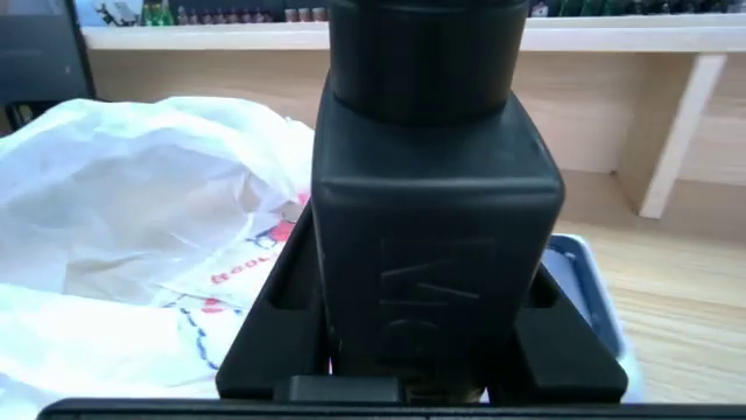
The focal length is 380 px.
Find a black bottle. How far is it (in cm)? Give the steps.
Location: (438, 188)
Opposite edges: (312, 200), (562, 200)
Size in the image = 562 - 312 = 250 px
Physical size ≈ 3.5 cm
Distance = focal length × physical size / size in the image = 380 × 3.5 / 250 = 5.3 cm
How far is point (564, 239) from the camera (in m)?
0.259
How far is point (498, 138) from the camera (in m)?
0.059
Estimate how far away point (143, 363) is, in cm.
23.0
